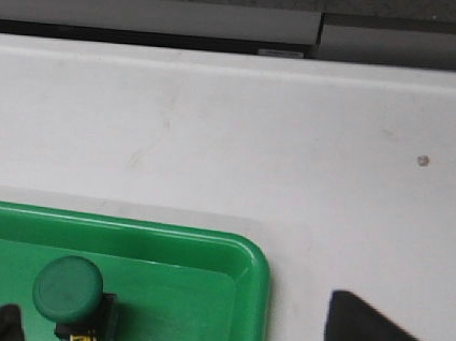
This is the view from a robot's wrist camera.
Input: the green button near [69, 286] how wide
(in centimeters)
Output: 3.7
